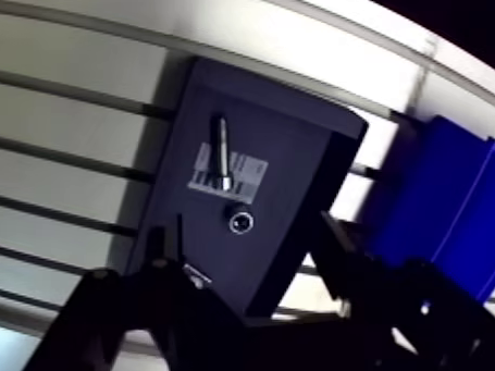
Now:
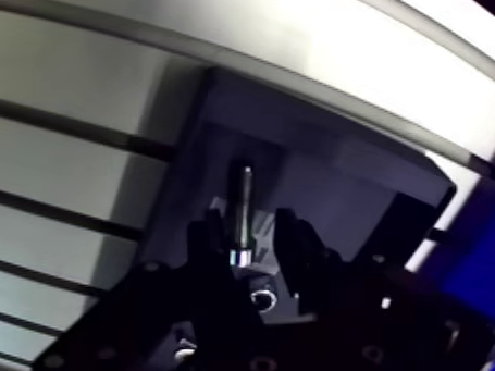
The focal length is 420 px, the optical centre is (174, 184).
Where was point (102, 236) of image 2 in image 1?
[126, 181]
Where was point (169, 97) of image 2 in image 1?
[169, 77]
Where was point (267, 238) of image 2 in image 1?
[241, 174]
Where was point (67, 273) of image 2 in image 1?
[99, 215]
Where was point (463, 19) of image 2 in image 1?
[364, 12]
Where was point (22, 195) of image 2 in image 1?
[68, 152]
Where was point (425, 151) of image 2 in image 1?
[349, 107]
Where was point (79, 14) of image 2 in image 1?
[111, 26]
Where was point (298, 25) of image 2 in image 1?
[248, 27]
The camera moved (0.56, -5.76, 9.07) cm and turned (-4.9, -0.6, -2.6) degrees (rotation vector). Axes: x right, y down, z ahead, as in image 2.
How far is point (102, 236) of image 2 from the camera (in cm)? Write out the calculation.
Match in image 1: (126, 181)
Lens distortion: small
Without the rotation = (126, 181) rotated by (4.9, 0.6, 2.6) degrees = (131, 143)
Disparity in y = 143 - 236 = -93 px
Pixels from centre = 143 - 184 = -41 px
Depth = (focal length * move down - pixels from centre * move ahead) / disparity = (420 * (-5.76) - (-41) * 9.07) / (-93) = (-2419.2 - (-371.87)) / (-93) = -2047.33 / (-93) = 22.0 cm
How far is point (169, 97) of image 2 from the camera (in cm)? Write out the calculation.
Match in image 1: (169, 77)
Lens distortion: small
Without the rotation = (169, 77) rotated by (4.9, 0.6, 2.6) degrees = (179, 38)
Disparity in y = 38 - 97 = -59 px
Pixels from centre = 38 - 184 = -146 px
Depth = (focal length * move down - pixels from centre * move ahead) / disparity = (420 * (-5.76) - (-146) * 9.07) / (-59) = (-2419.2 - (-1324.22)) / (-59) = -1094.98 / (-59) = 18.6 cm
